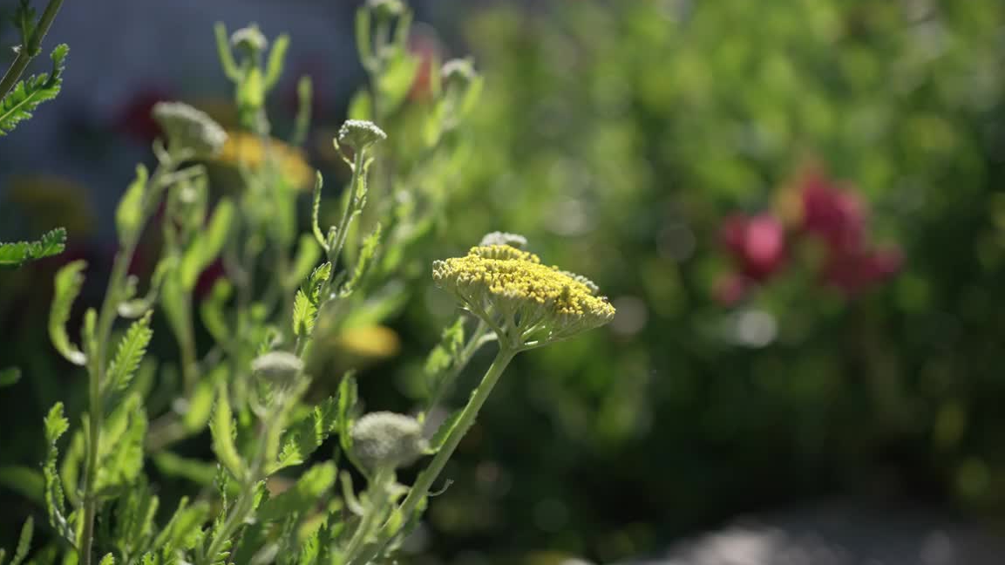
**Question:** Along the viewing direction, how far away is the green stem seen at x=103, y=350?
[1] 0.53m
[2] 0.24m
[3] 0.11m
[4] 0.05m
**Answer:** 1

**Question:** What is the range offset of point x=674, y=465 behind the blurred yellow flower seen at x=256, y=155?
[1] 0.38m
[2] 1.54m
[3] 0.77m
**Answer:** 1

**Question:** What is the distance between the camera and point x=737, y=399?
[1] 0.43m
[2] 0.75m
[3] 1.30m
**Answer:** 3

**Question:** How far off is point x=818, y=386 from whoever took this picture?
[1] 1.31m
[2] 0.88m
**Answer:** 1

